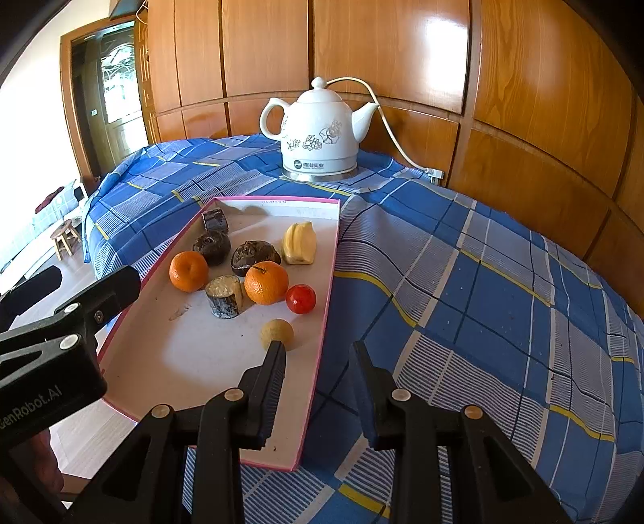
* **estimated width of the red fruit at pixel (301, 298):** 2.6 centimeters.
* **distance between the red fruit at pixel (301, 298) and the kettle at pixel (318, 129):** 31.3 centimeters.
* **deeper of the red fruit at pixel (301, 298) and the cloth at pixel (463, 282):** The cloth.
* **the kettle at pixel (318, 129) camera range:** 36.1 centimeters.
